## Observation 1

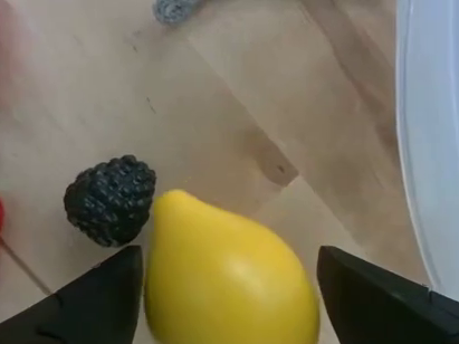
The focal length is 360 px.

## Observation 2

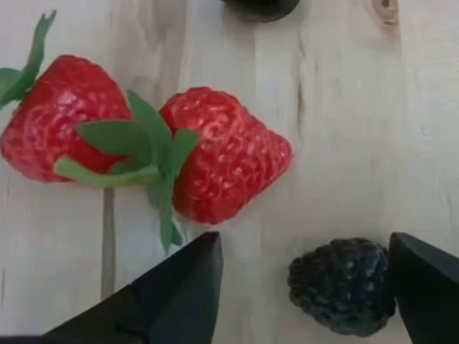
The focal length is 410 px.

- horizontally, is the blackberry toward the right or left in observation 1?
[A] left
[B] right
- A
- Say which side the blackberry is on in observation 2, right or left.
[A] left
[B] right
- B
